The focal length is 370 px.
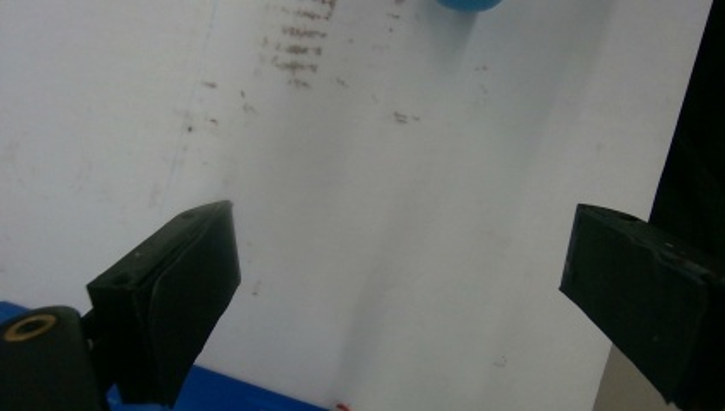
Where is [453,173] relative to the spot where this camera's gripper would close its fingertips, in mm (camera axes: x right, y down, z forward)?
(47, -27, 119)

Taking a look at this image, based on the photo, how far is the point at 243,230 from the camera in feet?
0.788

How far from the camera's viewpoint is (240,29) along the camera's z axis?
242 millimetres

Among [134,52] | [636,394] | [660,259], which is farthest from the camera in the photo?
[134,52]

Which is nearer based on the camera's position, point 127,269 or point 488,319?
point 127,269

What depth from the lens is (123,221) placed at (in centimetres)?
24.6

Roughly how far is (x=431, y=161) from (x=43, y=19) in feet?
0.917

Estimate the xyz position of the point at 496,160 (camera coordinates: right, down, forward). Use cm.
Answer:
(8.3, -2.8, 23.1)

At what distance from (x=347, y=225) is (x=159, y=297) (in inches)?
6.84

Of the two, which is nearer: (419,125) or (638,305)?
(638,305)

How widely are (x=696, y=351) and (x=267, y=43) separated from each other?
0.251 meters

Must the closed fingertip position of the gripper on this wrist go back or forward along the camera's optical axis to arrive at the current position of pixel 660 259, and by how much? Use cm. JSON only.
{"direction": "back", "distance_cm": 4.9}

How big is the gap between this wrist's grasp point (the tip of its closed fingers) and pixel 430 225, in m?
0.123

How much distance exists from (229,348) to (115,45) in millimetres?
216

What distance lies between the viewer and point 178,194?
0.244 metres

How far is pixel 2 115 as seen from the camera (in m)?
0.253

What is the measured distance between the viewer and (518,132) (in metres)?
0.230

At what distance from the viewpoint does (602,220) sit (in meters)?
0.080

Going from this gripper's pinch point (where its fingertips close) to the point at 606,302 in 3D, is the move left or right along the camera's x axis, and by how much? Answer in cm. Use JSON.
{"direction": "right", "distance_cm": 4.4}

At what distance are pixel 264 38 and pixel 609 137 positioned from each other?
227 mm

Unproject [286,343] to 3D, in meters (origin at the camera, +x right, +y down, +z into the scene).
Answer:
(-0.049, 0.088, 0.237)

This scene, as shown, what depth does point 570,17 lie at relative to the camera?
229 mm

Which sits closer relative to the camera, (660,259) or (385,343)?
(660,259)

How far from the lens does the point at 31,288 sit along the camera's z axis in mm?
249

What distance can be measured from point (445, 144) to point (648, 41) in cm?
13.9

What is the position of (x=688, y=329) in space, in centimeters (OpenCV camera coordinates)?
(5.4, 2.0, 6.1)

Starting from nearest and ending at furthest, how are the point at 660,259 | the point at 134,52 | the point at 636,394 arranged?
the point at 660,259, the point at 636,394, the point at 134,52
